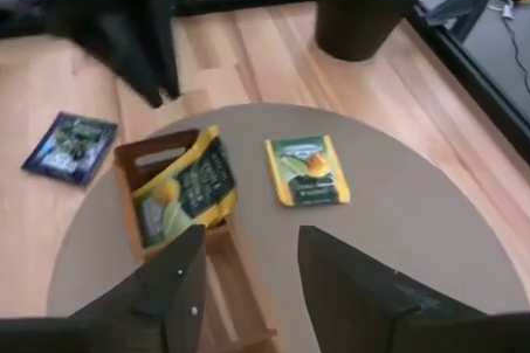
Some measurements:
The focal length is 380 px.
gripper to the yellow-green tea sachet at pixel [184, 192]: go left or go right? left
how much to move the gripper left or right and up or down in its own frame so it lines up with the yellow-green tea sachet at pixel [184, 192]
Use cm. 3.9 cm to the left and 5.7 cm down
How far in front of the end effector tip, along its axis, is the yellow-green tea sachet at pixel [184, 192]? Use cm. ~16.9 cm
